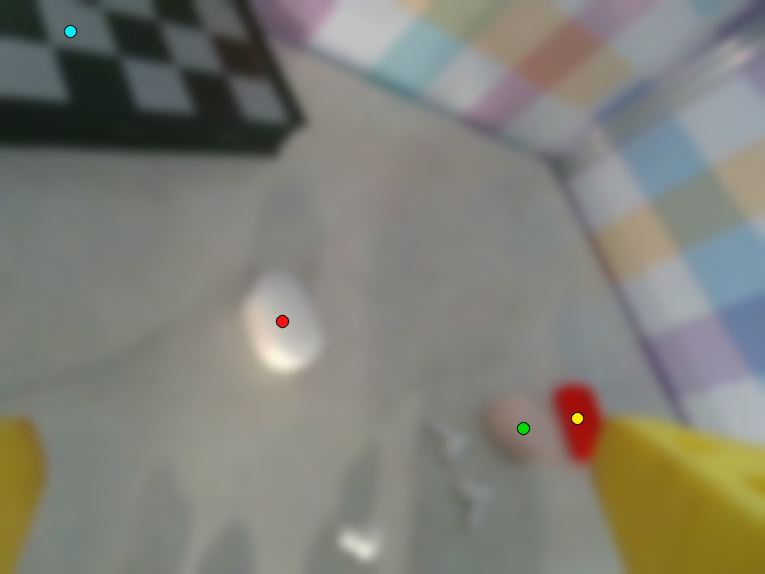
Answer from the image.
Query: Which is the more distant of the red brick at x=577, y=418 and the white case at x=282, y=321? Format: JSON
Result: {"estimate": "red brick"}
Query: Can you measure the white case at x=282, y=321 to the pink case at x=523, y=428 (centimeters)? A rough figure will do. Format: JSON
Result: {"estimate_cm": 22}
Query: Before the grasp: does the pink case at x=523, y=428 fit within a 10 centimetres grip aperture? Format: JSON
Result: {"estimate": true}
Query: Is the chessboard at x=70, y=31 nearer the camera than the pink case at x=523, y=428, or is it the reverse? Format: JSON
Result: {"estimate": "chessboard"}
